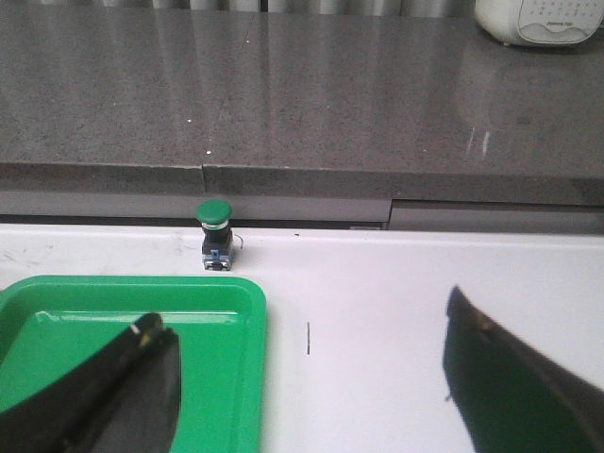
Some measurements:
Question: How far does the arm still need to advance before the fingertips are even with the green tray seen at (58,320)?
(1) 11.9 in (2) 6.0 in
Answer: 1

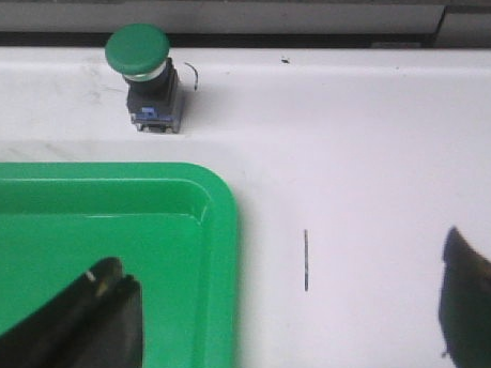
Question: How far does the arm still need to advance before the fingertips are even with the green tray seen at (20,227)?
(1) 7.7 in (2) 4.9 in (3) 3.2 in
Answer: 1

